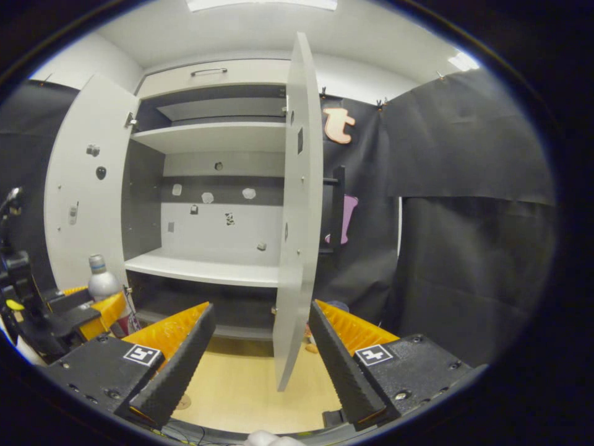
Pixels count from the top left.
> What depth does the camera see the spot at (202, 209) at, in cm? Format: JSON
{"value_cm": 68}
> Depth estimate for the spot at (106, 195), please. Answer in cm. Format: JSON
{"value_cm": 32}
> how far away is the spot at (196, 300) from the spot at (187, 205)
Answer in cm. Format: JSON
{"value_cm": 42}
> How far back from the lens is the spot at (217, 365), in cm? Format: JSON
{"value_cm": 43}
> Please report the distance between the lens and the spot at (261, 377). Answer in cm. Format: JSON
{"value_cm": 40}
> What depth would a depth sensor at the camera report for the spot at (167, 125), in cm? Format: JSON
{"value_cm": 57}
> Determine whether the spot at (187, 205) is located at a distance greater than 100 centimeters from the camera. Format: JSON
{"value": false}
